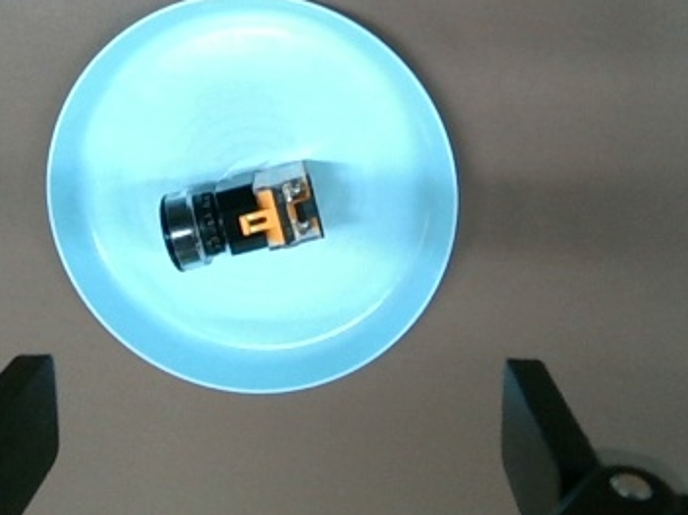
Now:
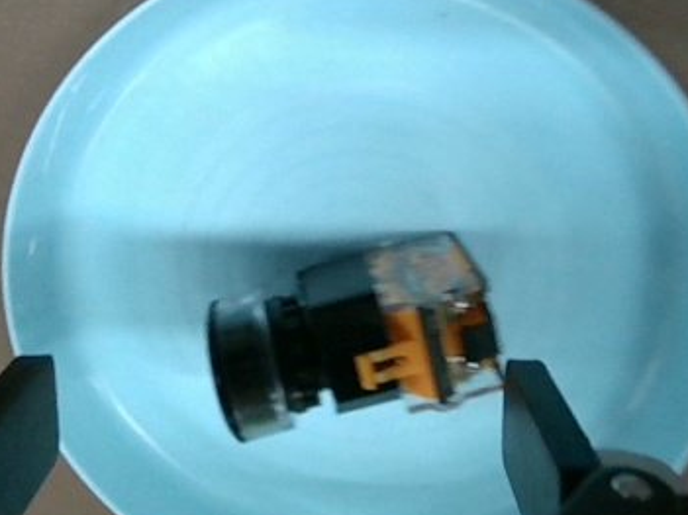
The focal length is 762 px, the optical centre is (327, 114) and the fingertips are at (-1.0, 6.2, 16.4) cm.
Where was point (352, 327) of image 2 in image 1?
[238, 202]
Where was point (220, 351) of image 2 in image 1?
[167, 219]
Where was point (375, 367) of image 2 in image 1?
[250, 223]
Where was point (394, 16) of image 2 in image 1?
[271, 37]
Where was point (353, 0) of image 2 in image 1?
[247, 28]
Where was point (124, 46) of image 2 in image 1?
[116, 53]
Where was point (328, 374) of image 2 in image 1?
[225, 228]
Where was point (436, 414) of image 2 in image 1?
[285, 250]
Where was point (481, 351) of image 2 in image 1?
[308, 215]
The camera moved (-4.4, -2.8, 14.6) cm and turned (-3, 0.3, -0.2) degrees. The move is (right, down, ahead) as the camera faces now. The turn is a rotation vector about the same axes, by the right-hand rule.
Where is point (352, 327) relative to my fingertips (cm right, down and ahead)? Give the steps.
Same point in image 1: (238, 202)
Lens distortion: small
With the camera's turn undone = (238, 202) rotated by (3, -0.3, 0.2) degrees = (234, 162)
Parallax in y = 162 − 327 = -165 px
Pixels from centre = 162 − 114 = 48 px
Depth = (focal length × move down − pixels from centre × move ahead) / parallax = (762 × (-2.8) − 48 × 14.6) / (-165) = (-2133.6 − 700.8) / (-165) = -2834.4 / (-165) = 17.2 cm
Right of the camera = (x − centre x) × depth / focal length = (352 − 327) × 17.2 / 762 = 0.6 cm
Down from the camera = (y − centre y) × depth / focal length = (327 − 114) × 17.2 / 762 = 4.8 cm
From the fingertips = (right, down, depth) − fingertips = (0.6, 4.8, 17.2) − (-1.0, 6.2, 16.4) = (1.6, -1.4, 0.8) cm
Is that point where the fingertips would close? maybe
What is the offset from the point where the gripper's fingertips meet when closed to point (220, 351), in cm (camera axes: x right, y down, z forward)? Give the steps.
Same point in image 1: (167, 219)
Lens distortion: small
With the camera's turn undone = (167, 219) rotated by (3, -0.3, 0.2) degrees = (163, 178)
Parallax in y = 178 − 351 = -173 px
Pixels from centre = 178 − 114 = 64 px
Depth = (focal length × move down − pixels from centre × move ahead) / parallax = (762 × (-2.8) − 64 × 14.6) / (-173) = (-2133.6 − 934.4) / (-173) = -3068 / (-173) = 17.7 cm
Right of the camera = (x − centre x) × depth / focal length = (220 − 327) × 17.7 / 762 = -2.5 cm
Down from the camera = (y − centre y) × depth / focal length = (351 − 114) × 17.7 / 762 = 5.5 cm
From the fingertips = (right, down, depth) − fingertips = (-2.5, 5.5, 17.7) − (-1.0, 6.2, 16.4) = (-1.5, -0.7, 1.3) cm
Is that point where the fingertips would close? maybe
